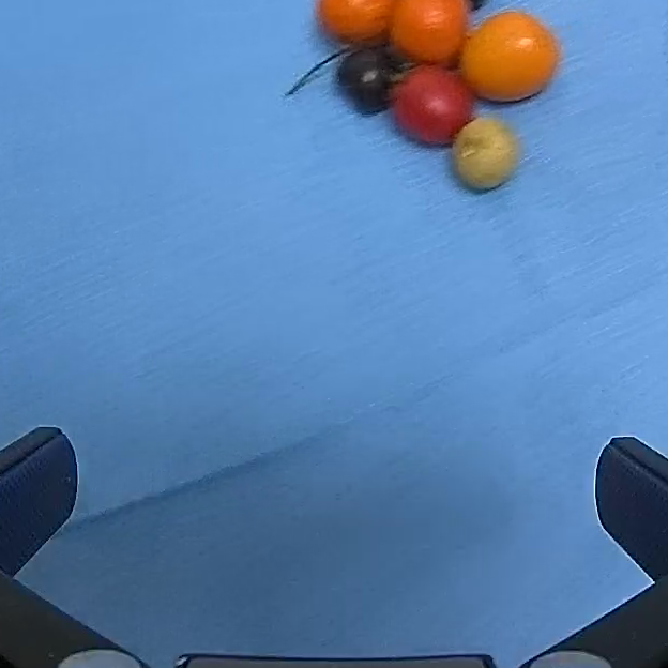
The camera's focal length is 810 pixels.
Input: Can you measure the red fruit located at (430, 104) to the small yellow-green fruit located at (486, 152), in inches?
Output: 1.3 inches
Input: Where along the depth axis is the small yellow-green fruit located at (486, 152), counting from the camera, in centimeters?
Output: 29.0 centimeters
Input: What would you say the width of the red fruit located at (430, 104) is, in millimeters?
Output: 29 millimeters
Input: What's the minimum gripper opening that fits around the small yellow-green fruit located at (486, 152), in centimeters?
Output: 2.7 centimeters
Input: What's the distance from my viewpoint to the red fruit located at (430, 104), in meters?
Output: 0.306 meters
